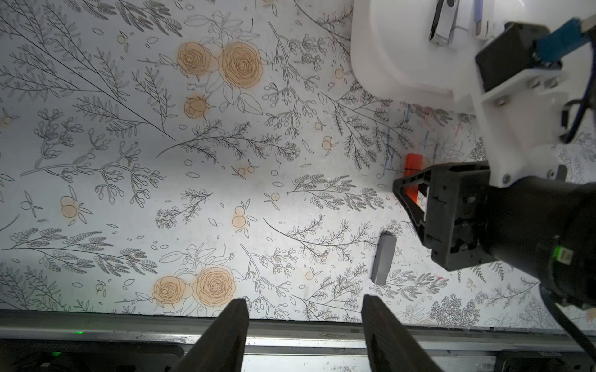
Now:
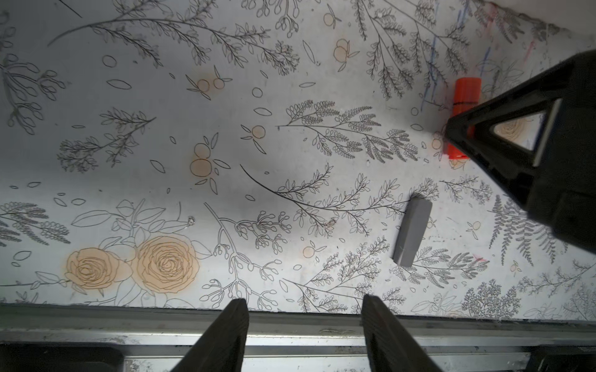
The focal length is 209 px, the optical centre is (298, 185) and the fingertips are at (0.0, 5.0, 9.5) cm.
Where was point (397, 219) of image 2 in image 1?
[373, 249]
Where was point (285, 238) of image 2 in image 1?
[293, 266]
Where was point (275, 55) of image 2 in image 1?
[285, 150]
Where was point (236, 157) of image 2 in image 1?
[260, 213]
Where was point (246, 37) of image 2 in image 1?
[268, 141]
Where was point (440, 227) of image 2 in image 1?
[405, 254]
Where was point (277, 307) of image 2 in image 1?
[288, 316]
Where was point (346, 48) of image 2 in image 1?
[329, 141]
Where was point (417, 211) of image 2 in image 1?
[385, 244]
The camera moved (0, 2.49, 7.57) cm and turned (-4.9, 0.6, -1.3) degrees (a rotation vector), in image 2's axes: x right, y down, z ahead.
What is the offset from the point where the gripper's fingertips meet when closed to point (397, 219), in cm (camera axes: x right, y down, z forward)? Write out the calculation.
Same point in image 1: (373, 249)
Lens distortion: small
Corrected for the turn = (373, 249) rotated by (4.9, -0.6, 1.3) degrees = (368, 231)
Disparity in x = 368 − 397 = -29 px
Pixels from centre = 368 − 298 = 70 px
Depth = (focal length × move right − pixels from centre × move ahead) ÷ disparity = (209 × 0 − 70 × 7.57) ÷ (-29) = (0 − 529.9) ÷ (-29) = -529.9 ÷ (-29) = 18.3 cm
Right of the camera ≈ 8.7 cm
Down from the camera ≈ 2.8 cm
Offset = (right, down, depth) − fingertips = (8.7, 2.8, 18.3) − (0.0, 5.0, 9.5) = (8.7, -2.2, 8.8) cm
If I closed now, would that point be between the fingertips? no
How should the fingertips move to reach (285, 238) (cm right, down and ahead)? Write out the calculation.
Same point in image 1: (293, 266)
Lens distortion: small
Corrected for the turn = (293, 266) rotated by (4.9, -0.6, 1.3) degrees = (289, 246)
Disparity in y = 246 − 238 = 8 px, too small to triangulate
Depth by eye ≈ 15.5 cm
Right of the camera ≈ -1.0 cm
Down from the camera ≈ 3.7 cm
Offset = (right, down, depth) − fingertips = (-1.0, 3.7, 15.5) − (0.0, 5.0, 9.5) = (-1.0, -1.3, 6.0) cm
If I closed now, would that point be between the fingertips? no
